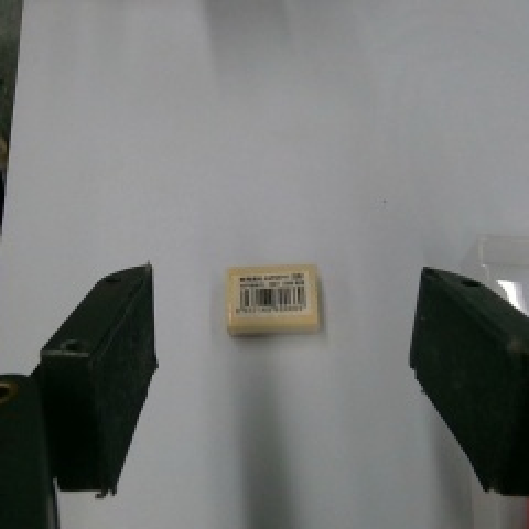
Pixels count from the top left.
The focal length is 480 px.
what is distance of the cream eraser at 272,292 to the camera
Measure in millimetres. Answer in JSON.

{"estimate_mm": 169}

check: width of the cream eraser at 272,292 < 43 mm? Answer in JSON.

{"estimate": true}

